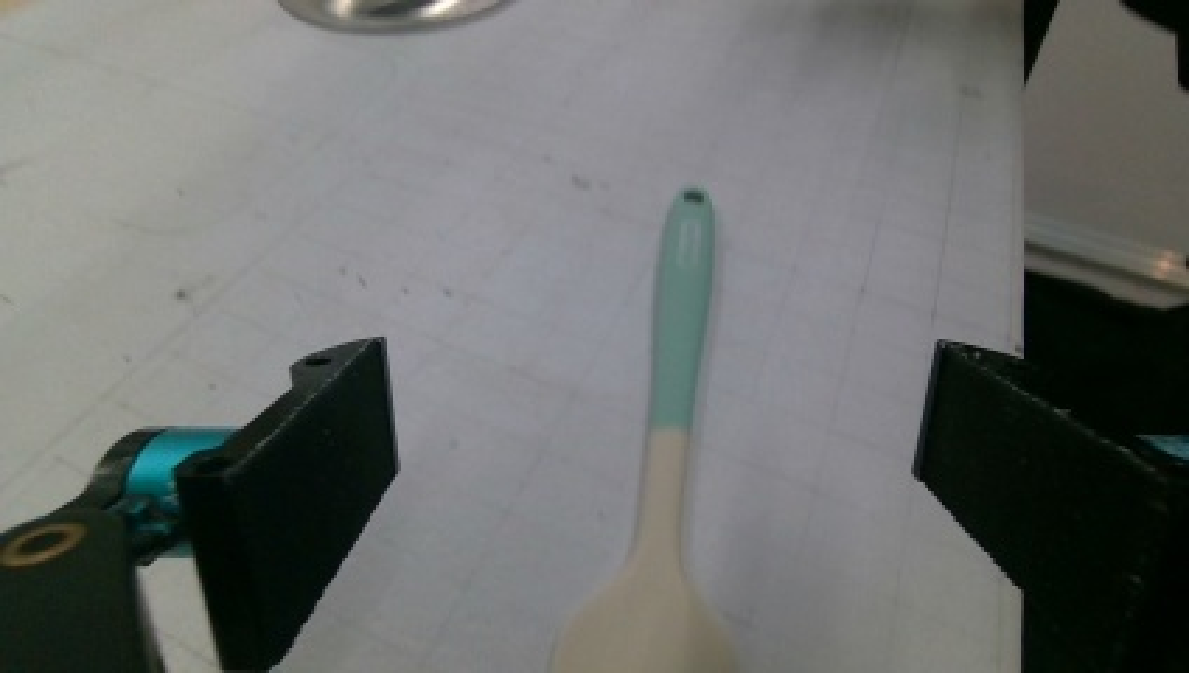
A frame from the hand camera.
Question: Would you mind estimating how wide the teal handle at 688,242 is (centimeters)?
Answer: Best guess: 1.7 centimeters.

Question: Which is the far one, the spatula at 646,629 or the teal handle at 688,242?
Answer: It would be the teal handle.

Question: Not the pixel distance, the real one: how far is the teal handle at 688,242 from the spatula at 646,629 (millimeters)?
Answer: Estimated: 131 millimeters.

